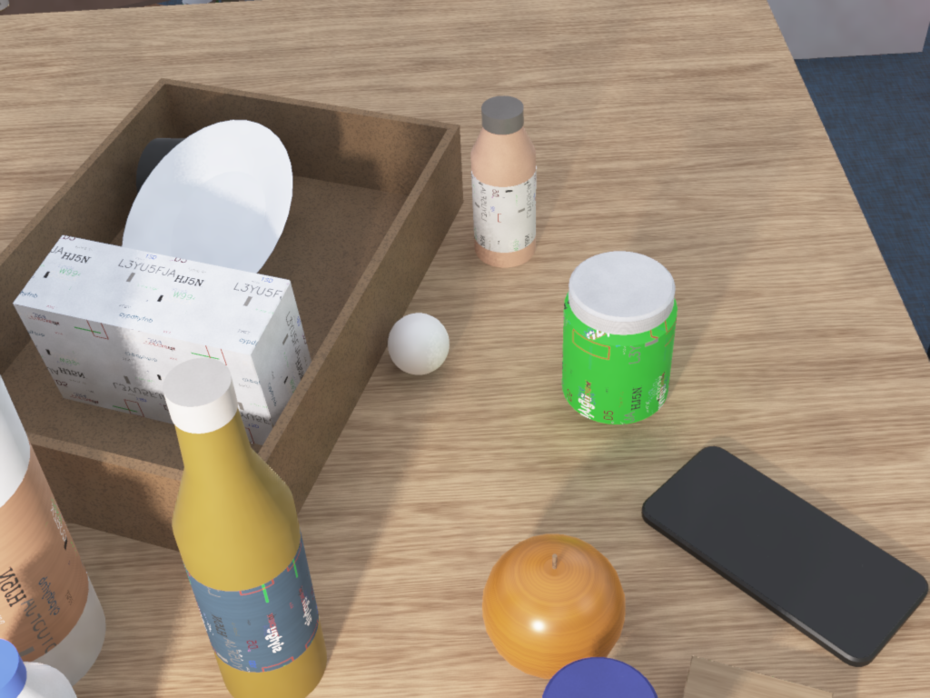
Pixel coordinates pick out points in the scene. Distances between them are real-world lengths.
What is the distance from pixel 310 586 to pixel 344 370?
0.194m

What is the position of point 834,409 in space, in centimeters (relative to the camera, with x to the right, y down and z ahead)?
(24.8, 4.1, 81.7)

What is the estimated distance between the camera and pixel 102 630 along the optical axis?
70.8cm

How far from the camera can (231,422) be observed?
1.778 feet

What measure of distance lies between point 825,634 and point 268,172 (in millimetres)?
483

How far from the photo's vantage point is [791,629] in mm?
698

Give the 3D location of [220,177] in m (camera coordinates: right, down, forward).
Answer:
(-0.181, -0.127, 0.901)

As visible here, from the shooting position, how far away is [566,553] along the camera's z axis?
0.655m

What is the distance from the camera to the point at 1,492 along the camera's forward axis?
1.910 feet

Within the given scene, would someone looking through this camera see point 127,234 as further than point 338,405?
Yes

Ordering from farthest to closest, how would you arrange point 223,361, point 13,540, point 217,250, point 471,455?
point 217,250, point 471,455, point 223,361, point 13,540

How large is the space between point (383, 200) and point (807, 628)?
0.488m

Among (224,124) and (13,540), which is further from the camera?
(224,124)

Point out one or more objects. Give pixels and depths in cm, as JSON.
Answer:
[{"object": "bottle", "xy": [242, 543], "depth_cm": 57.5}]

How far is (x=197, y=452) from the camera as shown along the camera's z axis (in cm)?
54.5

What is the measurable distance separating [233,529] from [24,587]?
133mm

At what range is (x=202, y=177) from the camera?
907 mm

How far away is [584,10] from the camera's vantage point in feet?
3.953
